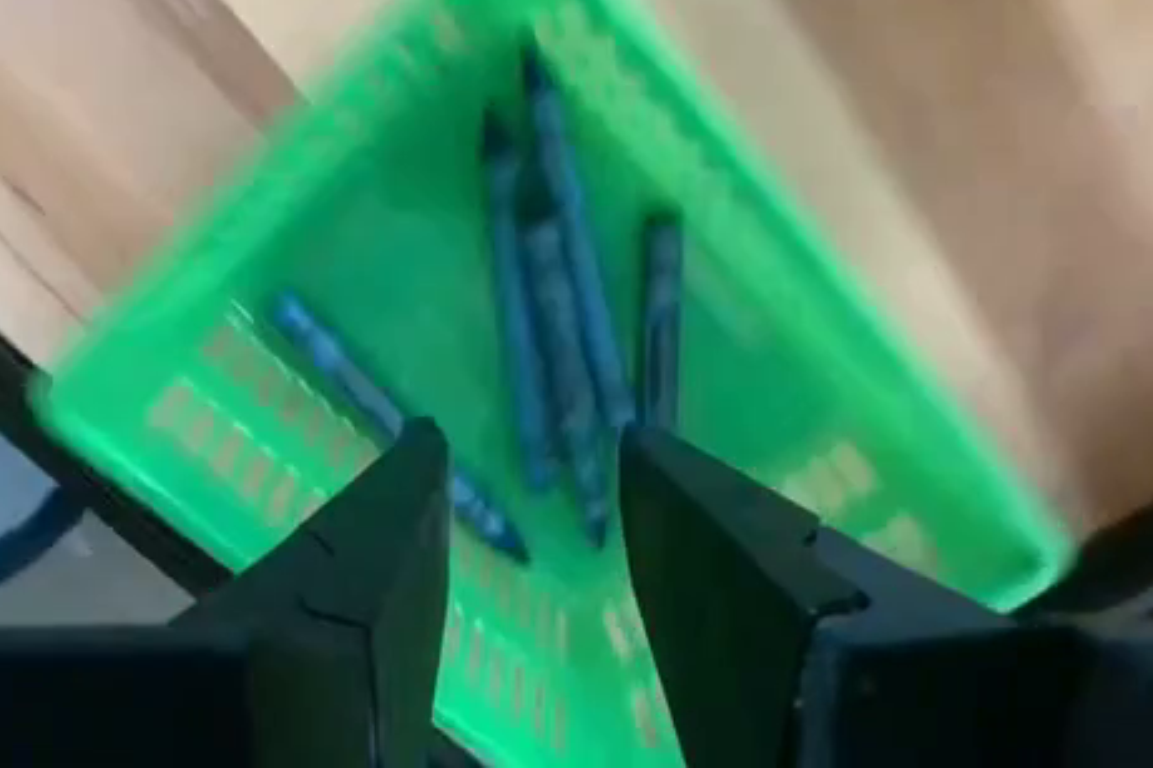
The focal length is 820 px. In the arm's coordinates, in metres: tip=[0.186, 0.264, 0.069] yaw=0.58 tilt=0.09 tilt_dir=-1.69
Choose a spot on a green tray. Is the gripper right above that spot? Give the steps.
Green tray: at (154, 405)
Spot straight below the gripper: (540, 253)
Offset right in the picture ~ -0.071 m
Offset up in the picture ~ -0.016 m
Picture right, in the arm's axes = (cos(yaw), sin(yaw)) = (cos(0.58), sin(0.58)) = (0.836, 0.548)
Picture up, in the arm's axes = (-sin(yaw), cos(yaw)) = (-0.548, 0.836)
Move = offset right * picture right + offset up * picture up = -0.071 * (0.836, 0.548) + (-0.016) * (-0.548, 0.836) = (-0.051, -0.052) m
Goal = tip + move = (0.186, 0.264) + (-0.051, -0.052) = (0.135, 0.212) m
Length of the move = sqrt((-0.051)**2 + (-0.052)**2) = 0.073 m
Lined up (within 0.02 m)? 0.073 >= 0.02, so no
